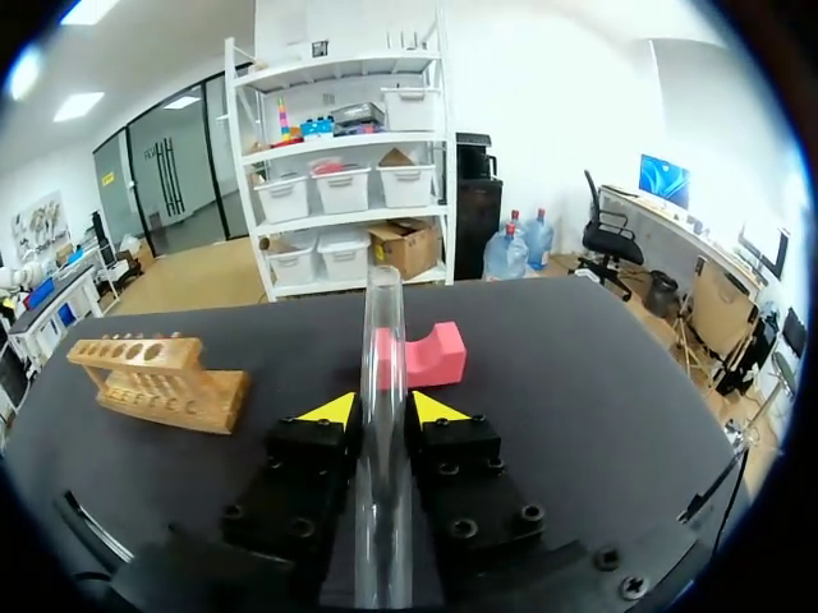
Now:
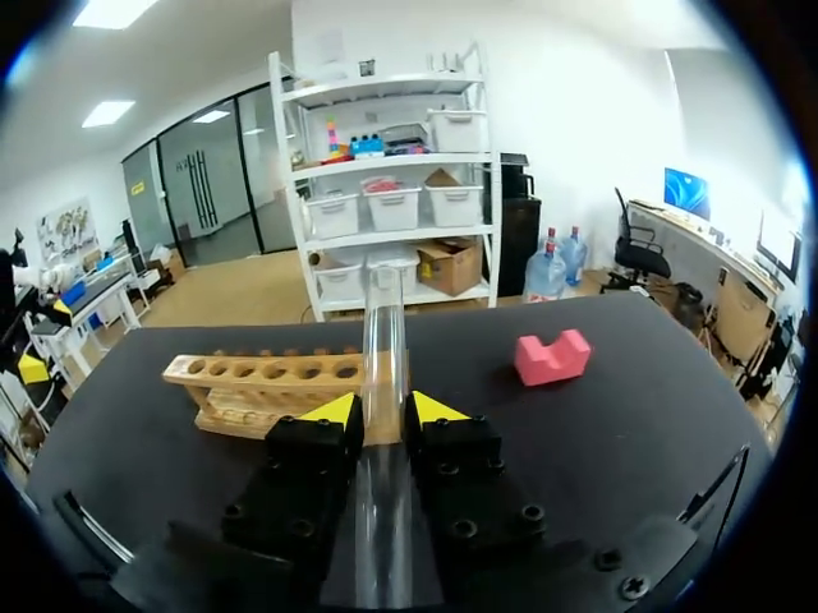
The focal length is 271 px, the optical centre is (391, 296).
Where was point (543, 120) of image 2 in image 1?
[510, 101]
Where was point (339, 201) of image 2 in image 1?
[288, 184]
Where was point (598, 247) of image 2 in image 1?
[567, 231]
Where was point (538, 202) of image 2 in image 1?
[500, 183]
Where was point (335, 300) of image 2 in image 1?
[287, 285]
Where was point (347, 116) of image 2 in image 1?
[304, 99]
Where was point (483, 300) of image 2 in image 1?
[440, 284]
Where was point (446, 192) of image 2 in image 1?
[396, 172]
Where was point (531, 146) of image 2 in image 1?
[494, 126]
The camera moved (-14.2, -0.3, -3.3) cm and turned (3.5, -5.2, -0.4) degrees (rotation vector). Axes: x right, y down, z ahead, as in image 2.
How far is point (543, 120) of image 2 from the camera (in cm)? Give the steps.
In image 1: (510, 101)
Lens distortion: too large to triangulate
Estimated depth ≈ 149.3 cm
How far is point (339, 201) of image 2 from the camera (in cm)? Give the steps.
In image 1: (288, 184)
Lens distortion: too large to triangulate
Estimated depth ≈ 137.0 cm
